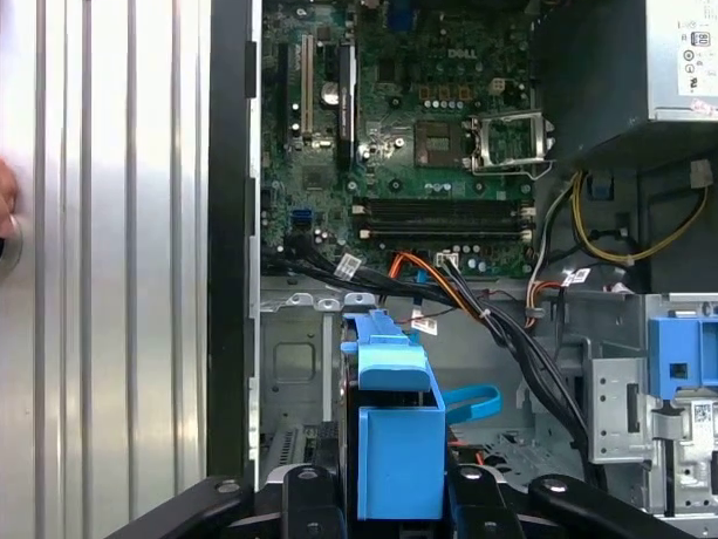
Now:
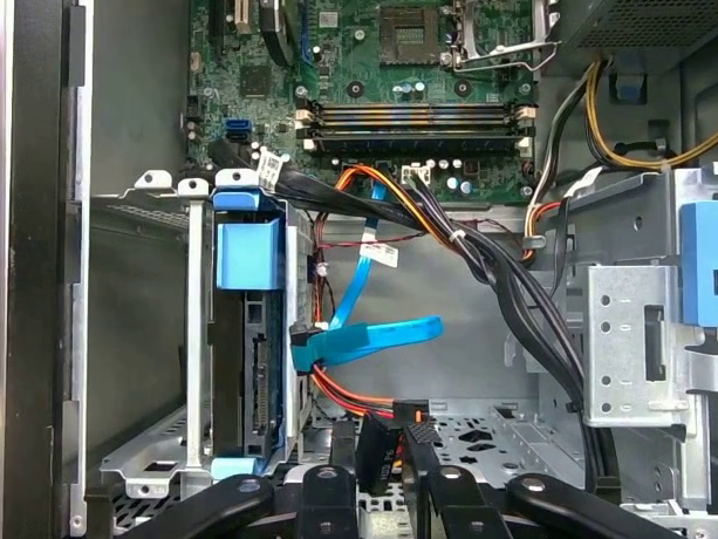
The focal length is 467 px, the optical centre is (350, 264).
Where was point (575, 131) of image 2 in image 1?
[561, 220]
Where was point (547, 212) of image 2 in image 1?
[545, 289]
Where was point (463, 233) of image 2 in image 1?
[489, 311]
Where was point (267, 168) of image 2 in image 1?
[347, 265]
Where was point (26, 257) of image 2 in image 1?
[219, 361]
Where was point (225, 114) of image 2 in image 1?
[289, 203]
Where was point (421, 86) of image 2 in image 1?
[448, 186]
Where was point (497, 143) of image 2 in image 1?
[506, 235]
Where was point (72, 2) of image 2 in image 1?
[245, 176]
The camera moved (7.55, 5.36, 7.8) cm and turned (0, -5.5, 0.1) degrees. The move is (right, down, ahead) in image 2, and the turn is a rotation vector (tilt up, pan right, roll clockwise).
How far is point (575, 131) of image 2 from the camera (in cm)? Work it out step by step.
Match in image 1: (561, 220)
Lens distortion: small
Without the rotation = (561, 220) rotated by (0, 5.5, -0.1) degrees = (618, 217)
Parallax in y = 217 − 131 = 86 px
Pixels from centre = 217 − 264 = -47 px
Depth = (focal length × move down − pixels from centre × move ahead) ÷ parallax = (467 × 5.36 − (-47) × 7.8) ÷ 86 = (2503.12 − (-366.6)) ÷ 86 = 2869.72 ÷ 86 = 33.4 cm
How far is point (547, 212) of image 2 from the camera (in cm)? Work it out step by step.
Match in image 1: (545, 289)
Lens distortion: small
Without the rotation = (545, 289) rotated by (0, 5.5, -0.1) degrees = (600, 290)
Parallax in y = 290 − 212 = 78 px
Pixels from centre = 290 − 264 = 26 px
Depth = (focal length × move down − pixels from centre × move ahead) ÷ parallax = (467 × 5.36 − 26 × 7.8) ÷ 78 = (2503.12 − 202.8) ÷ 78 = 2300.32 ÷ 78 = 29.5 cm
